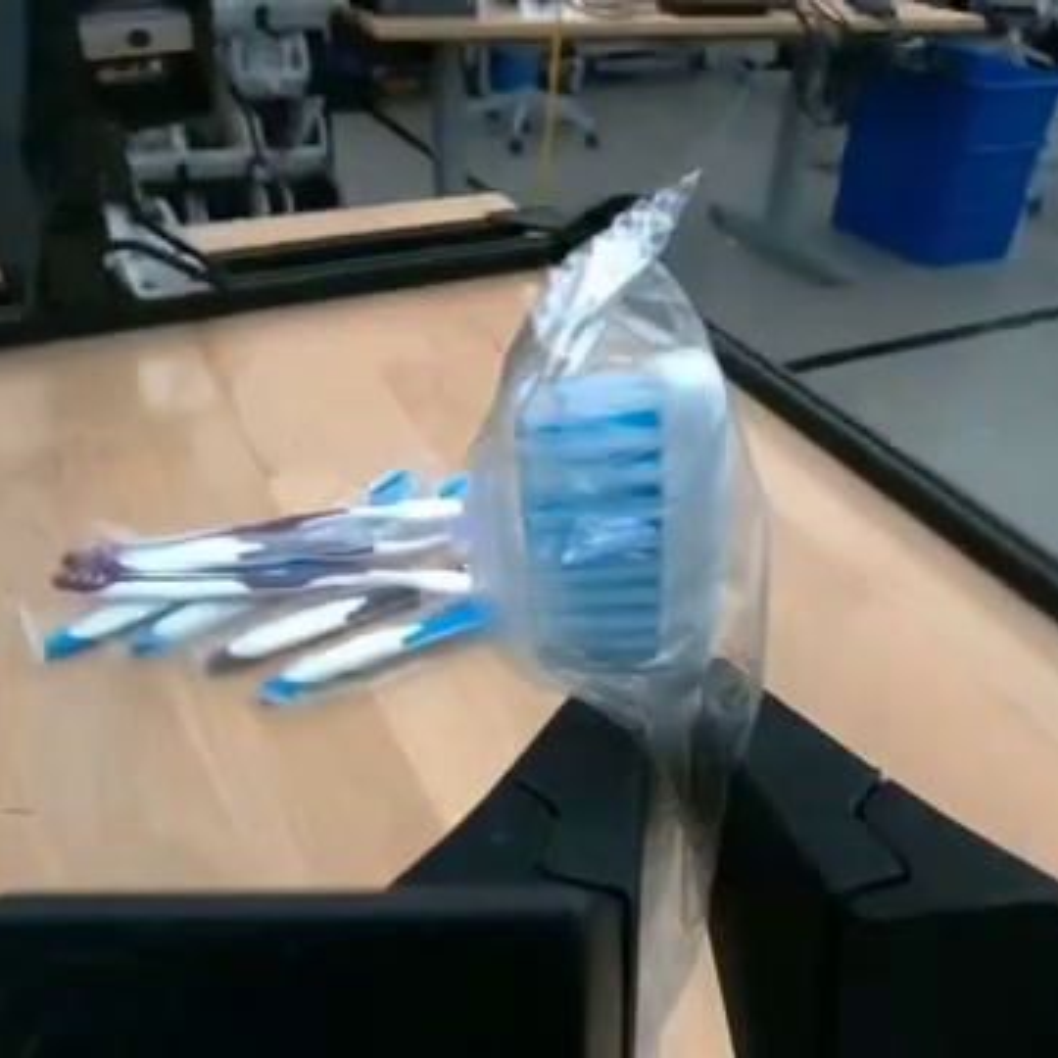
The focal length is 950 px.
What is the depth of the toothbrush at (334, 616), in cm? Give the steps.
Actual span ≈ 9.0 cm
Opposite edges: (209, 658), (413, 590)
Span in the image = √((413 − 209)² + (658 − 590)²) = 215 px
Depth = focal length × actual span ÷ span in the image = 950 × 9.0 ÷ 215 = 39.8 cm
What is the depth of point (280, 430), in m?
0.542
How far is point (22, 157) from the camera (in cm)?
21.7
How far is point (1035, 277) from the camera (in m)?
3.249
